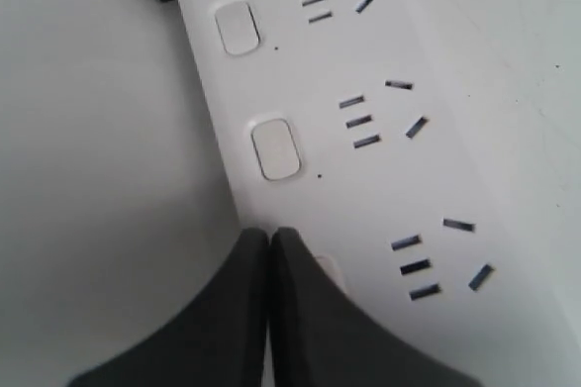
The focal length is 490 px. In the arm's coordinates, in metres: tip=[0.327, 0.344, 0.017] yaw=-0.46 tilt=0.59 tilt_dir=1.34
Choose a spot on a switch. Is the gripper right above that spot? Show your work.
Switch: at (235, 18)
Going straight down, the gripper lands at: (279, 286)
Offset right in the image ≈ -0.013 m
Offset up in the image ≈ 0.080 m
Image right, in the arm's axes = (cos(yaw), sin(yaw)) = (cos(-0.46), sin(-0.46)) = (0.896, -0.444)
Image up, in the arm's axes = (-sin(yaw), cos(yaw)) = (0.444, 0.896)
Move = offset right × image right + offset up × image up = -0.013 × (0.896, -0.444) + 0.080 × (0.444, 0.896) = (0.024, 0.077) m
New position = tip + move = (0.327, 0.344) + (0.024, 0.077) = (0.351, 0.421) m
Length of the move = √(0.024² + 0.077²) = 0.081 m
Lined up (within 0.02 m)? 0.081 ≥ 0.02, so no
